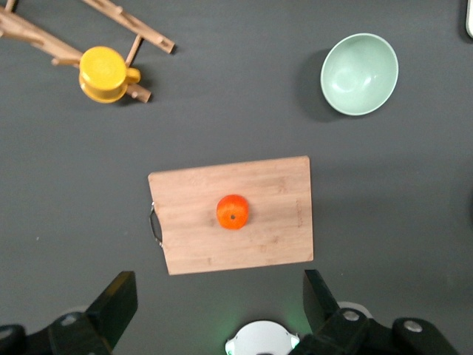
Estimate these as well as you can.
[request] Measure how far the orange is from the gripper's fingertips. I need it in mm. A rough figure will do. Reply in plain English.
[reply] The Euclidean distance from the gripper fingertips to the orange is 386 millimeters.
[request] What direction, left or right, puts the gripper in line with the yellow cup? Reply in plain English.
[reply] The yellow cup lies to the gripper's left.
